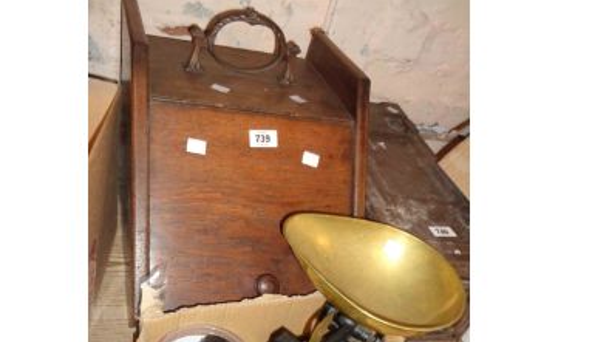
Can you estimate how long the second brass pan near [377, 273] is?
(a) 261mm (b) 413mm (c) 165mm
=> a
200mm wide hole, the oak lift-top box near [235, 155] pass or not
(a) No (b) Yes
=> a
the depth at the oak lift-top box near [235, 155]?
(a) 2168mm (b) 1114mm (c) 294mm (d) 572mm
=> b
